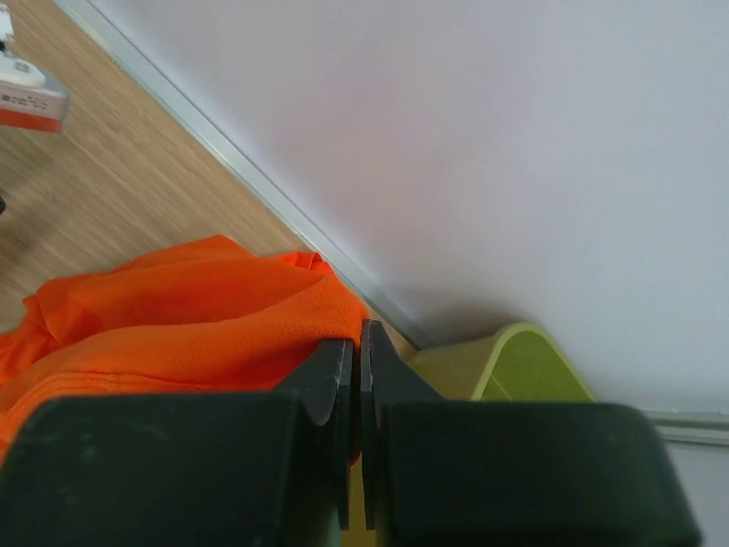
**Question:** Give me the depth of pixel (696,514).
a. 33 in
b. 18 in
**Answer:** b

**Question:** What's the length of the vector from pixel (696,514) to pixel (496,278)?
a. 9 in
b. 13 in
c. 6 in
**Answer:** b

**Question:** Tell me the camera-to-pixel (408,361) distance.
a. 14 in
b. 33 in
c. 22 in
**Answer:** c

